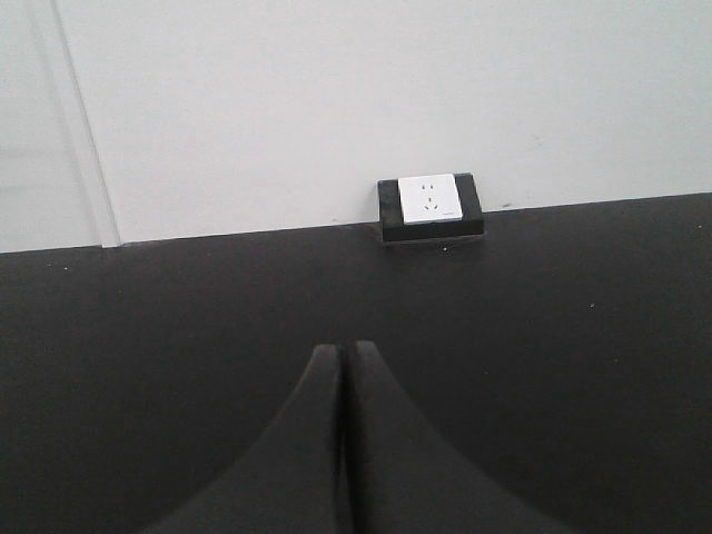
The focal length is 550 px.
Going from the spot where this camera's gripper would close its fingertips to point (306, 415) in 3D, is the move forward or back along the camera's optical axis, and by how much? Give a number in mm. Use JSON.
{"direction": "back", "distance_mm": 35}

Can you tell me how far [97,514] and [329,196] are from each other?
22.05 inches

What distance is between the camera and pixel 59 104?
2.598 ft

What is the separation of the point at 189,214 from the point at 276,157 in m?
0.168

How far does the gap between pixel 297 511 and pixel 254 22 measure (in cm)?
77.4

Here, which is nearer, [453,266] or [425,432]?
[425,432]

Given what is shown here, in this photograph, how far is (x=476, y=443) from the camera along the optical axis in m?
0.421

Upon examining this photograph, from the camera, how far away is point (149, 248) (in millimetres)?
851

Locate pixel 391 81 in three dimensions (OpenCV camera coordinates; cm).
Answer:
(6.8, -22.8, 79.0)

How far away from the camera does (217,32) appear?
758mm

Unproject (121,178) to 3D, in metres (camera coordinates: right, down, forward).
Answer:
(-0.337, -0.095, 0.840)

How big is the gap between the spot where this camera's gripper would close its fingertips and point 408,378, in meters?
0.397

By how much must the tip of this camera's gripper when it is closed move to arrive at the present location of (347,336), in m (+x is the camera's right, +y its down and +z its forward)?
(0.004, 0.070, 0.455)

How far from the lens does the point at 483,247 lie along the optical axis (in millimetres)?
748

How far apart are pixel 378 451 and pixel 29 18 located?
2.809 ft

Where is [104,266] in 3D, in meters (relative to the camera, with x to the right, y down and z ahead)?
(-0.347, 0.037, 0.801)

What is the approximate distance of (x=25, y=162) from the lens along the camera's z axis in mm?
826

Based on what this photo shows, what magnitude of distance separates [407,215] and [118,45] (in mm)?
464

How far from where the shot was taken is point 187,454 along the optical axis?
438mm

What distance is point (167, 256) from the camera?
0.816 metres

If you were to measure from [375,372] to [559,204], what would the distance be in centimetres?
84.0

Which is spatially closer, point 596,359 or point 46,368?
point 596,359

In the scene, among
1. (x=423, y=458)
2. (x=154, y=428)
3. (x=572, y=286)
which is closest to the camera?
(x=423, y=458)

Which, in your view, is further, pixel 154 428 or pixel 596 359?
pixel 596 359

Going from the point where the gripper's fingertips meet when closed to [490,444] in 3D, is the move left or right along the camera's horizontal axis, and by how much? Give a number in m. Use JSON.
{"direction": "right", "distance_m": 0.111}

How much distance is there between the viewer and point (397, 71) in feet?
2.571

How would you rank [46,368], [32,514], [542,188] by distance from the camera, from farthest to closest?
[542,188] > [46,368] > [32,514]
